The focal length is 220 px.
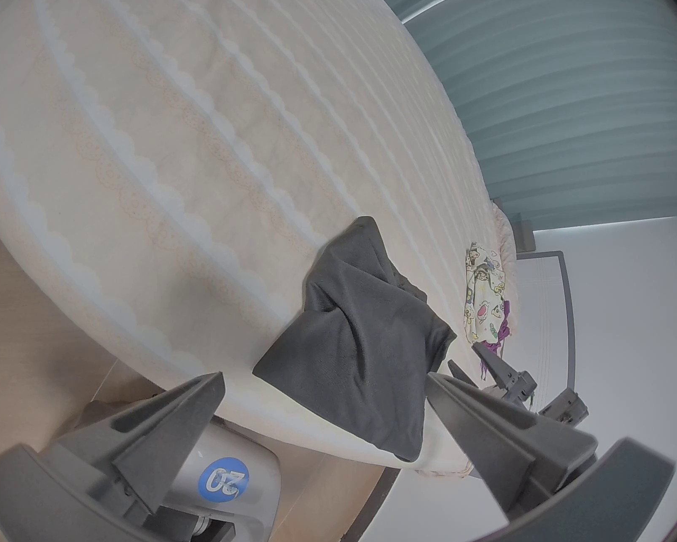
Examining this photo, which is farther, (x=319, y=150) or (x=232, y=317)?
(x=319, y=150)

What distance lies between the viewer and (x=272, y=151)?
18.2 cm

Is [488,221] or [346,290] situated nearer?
[346,290]

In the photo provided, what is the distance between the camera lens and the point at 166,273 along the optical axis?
0.386ft

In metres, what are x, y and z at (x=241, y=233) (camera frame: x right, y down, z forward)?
(-0.075, -0.029, 0.158)

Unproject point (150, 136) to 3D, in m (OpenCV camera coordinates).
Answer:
(-0.133, -0.098, 0.107)

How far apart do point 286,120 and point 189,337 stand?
8.64 inches

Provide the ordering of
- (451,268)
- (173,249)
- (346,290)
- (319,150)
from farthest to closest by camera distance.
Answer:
1. (451,268)
2. (319,150)
3. (346,290)
4. (173,249)

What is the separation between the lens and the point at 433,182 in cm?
46.7

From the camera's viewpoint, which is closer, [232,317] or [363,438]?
[232,317]

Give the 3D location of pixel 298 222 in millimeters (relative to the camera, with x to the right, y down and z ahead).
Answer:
(-37, -45, 199)

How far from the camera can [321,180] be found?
22.3cm

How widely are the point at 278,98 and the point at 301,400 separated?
30.0cm

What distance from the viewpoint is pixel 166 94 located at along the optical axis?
0.111 meters

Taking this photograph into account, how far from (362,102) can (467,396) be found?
15.30 inches

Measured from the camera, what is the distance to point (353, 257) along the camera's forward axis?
8.44 inches

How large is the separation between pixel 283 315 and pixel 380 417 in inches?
6.78

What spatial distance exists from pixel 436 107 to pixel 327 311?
861 millimetres

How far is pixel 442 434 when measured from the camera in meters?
0.444

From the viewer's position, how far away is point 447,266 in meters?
0.475

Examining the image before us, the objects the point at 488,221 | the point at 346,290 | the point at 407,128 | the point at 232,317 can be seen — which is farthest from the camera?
the point at 488,221

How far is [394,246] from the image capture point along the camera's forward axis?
31.5 cm

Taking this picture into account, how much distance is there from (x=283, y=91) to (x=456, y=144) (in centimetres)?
82.4
